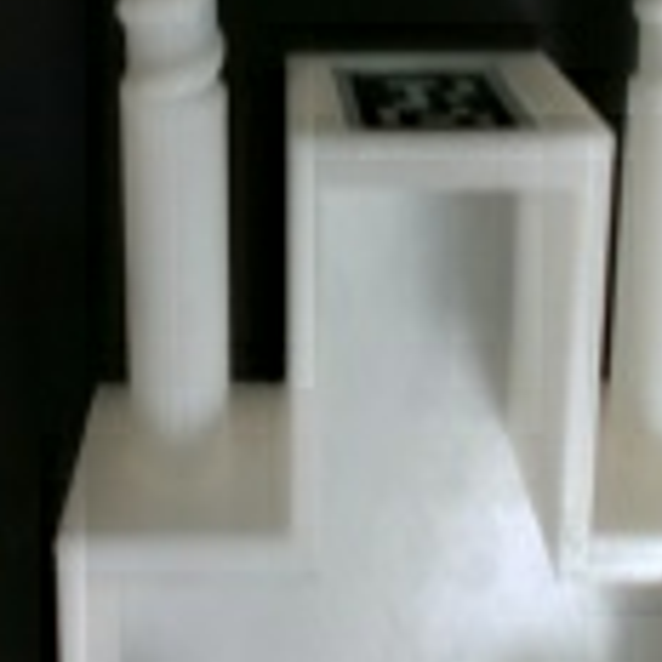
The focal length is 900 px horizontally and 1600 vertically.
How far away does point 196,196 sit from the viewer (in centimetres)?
11.7

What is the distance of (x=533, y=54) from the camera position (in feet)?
0.453

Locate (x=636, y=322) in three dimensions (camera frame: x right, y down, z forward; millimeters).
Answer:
(43, -1, 131)

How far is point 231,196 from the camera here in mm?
140

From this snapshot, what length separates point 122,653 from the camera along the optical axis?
14.8 centimetres

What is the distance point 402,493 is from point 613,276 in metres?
0.038

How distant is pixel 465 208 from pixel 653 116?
28 millimetres

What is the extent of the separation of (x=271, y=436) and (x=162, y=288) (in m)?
0.022

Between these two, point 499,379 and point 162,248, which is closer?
point 162,248

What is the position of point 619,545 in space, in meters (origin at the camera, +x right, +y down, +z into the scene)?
(0.038, 0.016, 0.122)

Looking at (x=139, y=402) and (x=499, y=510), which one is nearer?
(x=139, y=402)

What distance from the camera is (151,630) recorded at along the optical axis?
0.151 meters

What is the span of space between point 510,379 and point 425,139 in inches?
1.70

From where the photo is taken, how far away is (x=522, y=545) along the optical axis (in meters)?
0.153

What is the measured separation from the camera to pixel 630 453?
0.132m

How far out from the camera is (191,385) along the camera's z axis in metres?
0.123

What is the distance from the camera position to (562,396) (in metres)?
0.119

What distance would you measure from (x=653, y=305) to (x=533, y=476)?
21mm

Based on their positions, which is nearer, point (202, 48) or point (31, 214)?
point (202, 48)

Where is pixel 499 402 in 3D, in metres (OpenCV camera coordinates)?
(0.027, 0.006, 0.148)

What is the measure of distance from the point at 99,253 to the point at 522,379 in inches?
2.60
